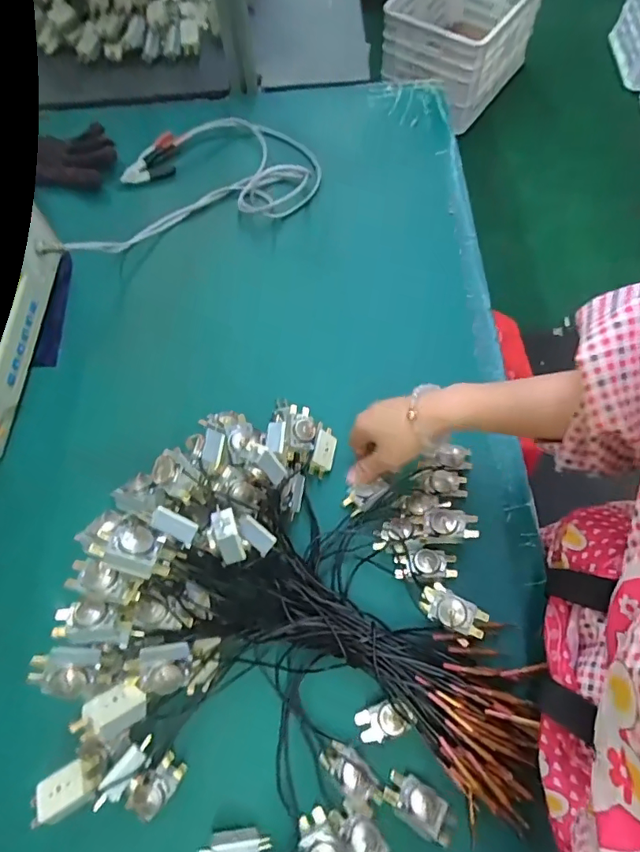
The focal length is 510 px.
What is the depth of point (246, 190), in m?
0.680
